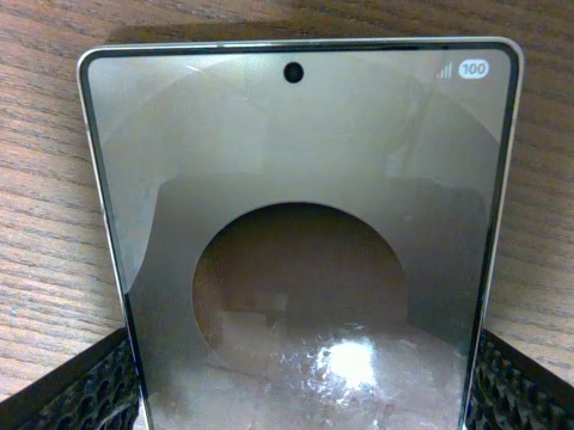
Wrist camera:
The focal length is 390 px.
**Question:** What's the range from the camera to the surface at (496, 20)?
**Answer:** roughly 0.071 meters

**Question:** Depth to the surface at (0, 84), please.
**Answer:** roughly 0.079 meters

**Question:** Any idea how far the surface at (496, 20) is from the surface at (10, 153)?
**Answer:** roughly 0.101 meters

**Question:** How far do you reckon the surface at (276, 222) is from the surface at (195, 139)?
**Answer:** roughly 0.024 meters

